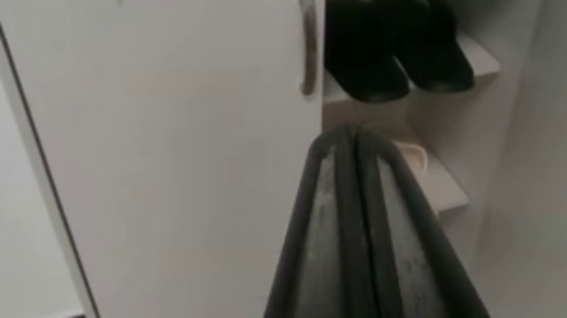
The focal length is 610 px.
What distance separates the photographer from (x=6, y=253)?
698mm

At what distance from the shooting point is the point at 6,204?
658 mm

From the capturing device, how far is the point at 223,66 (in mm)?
387

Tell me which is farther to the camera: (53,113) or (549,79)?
(549,79)

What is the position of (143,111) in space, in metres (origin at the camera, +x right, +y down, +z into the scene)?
(-0.087, -0.030, 0.386)

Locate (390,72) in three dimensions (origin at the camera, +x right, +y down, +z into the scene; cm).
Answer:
(9.0, -7.4, 52.1)

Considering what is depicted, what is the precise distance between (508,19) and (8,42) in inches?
15.03

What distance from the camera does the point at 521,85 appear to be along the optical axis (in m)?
0.515

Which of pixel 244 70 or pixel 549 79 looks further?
pixel 549 79

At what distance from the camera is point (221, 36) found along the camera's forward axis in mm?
374

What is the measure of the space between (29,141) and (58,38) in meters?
0.068

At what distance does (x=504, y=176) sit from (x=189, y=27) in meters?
0.347

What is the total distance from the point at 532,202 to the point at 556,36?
154 millimetres

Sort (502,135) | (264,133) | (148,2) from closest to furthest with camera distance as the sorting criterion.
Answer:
1. (148,2)
2. (264,133)
3. (502,135)

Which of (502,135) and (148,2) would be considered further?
(502,135)

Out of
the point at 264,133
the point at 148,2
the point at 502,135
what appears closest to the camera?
the point at 148,2

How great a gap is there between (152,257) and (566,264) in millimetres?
342

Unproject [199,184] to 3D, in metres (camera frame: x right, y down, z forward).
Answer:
(-0.059, 0.018, 0.437)

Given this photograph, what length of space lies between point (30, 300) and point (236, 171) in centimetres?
44.0

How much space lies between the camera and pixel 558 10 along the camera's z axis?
452 mm

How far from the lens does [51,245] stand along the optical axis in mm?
708

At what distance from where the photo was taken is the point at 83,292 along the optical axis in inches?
18.08

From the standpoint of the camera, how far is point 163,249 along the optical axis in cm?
46.4
